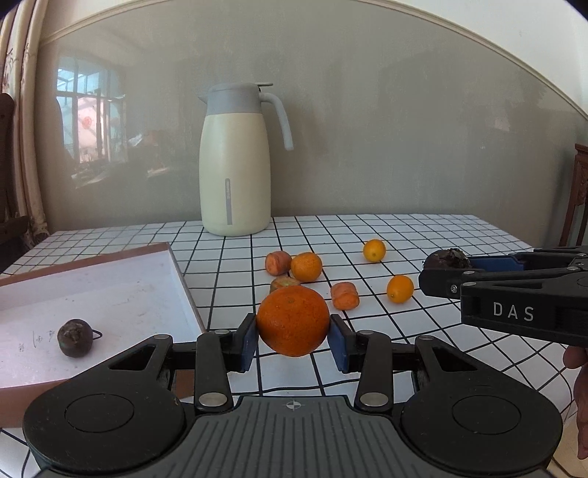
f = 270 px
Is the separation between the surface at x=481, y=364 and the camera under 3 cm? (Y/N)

N

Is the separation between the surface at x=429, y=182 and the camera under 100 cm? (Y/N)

Y

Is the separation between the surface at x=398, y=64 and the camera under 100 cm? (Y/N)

Y

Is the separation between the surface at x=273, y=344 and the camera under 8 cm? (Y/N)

N

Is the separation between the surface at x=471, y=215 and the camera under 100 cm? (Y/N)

Y

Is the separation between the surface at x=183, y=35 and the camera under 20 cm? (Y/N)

N

